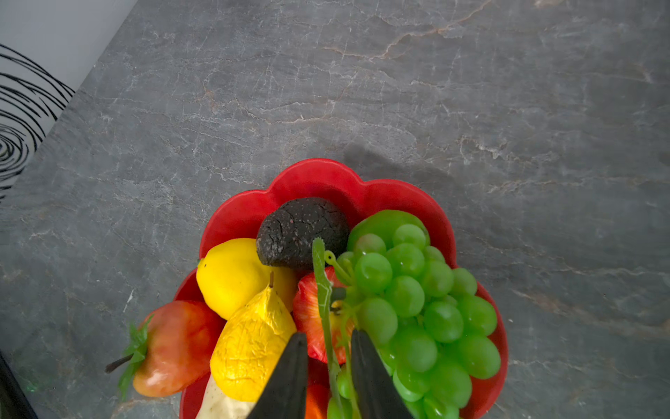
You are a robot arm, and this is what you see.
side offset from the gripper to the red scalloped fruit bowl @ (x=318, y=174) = Left: 0.5cm
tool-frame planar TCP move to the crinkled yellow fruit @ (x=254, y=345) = Left: 4.0cm, down: 3.8cm
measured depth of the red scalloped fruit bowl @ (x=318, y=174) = 20.9cm
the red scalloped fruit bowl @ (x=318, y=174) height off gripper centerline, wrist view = Up: 1.9cm
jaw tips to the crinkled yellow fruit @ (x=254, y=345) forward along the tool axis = 2.6cm
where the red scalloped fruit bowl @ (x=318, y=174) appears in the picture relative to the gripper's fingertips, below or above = Above
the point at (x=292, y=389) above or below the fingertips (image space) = Below
